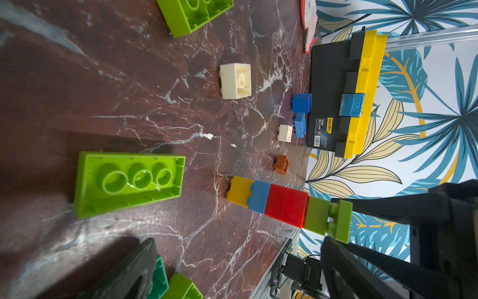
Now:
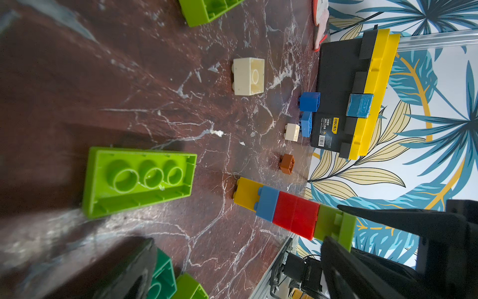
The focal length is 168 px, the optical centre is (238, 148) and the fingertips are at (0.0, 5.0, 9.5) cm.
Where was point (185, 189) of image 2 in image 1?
[175, 191]
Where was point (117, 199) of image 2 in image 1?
[107, 200]
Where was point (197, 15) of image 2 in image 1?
[180, 27]
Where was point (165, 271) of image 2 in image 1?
[157, 269]
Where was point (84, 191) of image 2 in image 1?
[75, 193]
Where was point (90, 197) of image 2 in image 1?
[80, 198]
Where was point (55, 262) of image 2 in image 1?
[48, 260]
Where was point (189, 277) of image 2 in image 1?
[183, 277]
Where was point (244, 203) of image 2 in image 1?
[237, 200]
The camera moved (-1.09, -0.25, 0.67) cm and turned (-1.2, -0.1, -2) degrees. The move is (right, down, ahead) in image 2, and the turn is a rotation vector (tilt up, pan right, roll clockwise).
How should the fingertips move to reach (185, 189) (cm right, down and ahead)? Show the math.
Match in image 1: (175, 191)
Lens distortion: small
Without the rotation = (175, 191) rotated by (1.2, 0.1, 2) degrees = (174, 185)
Disparity in x = 174 - 185 = -11 px
Pixels from centre = 174 - 238 = -64 px
Depth = (focal length * move right - pixels from centre * move ahead) / disparity = (168 * (-1.09) - (-64) * 0.67) / (-11) = (-183.12 - (-42.88)) / (-11) = -140.24 / (-11) = 12.7 cm
Right of the camera ~ -4.1 cm
Down from the camera ~ 2.9 cm
Offset = (right, down, depth) - fingertips = (-4.1, 2.9, 12.7) - (0.0, 5.0, 9.5) = (-4.1, -2.1, 3.2) cm
Would closing now pinch that exact spot? no
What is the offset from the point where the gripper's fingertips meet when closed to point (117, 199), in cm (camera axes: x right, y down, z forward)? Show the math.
Match in image 1: (107, 200)
Lens distortion: small
Without the rotation = (107, 200) rotated by (1.2, 0.1, 2) degrees = (107, 192)
Disparity in x = 107 - 117 = -10 px
Pixels from centre = 107 - 238 = -131 px
Depth = (focal length * move right - pixels from centre * move ahead) / disparity = (168 * (-1.09) - (-131) * 0.67) / (-10) = (-183.12 - (-87.77)) / (-10) = -95.35 / (-10) = 9.5 cm
Right of the camera ~ -6.9 cm
Down from the camera ~ 2.7 cm
Offset = (right, down, depth) - fingertips = (-6.9, 2.7, 9.5) - (0.0, 5.0, 9.5) = (-6.9, -2.3, 0.0) cm
Would closing now pinch that exact spot? no
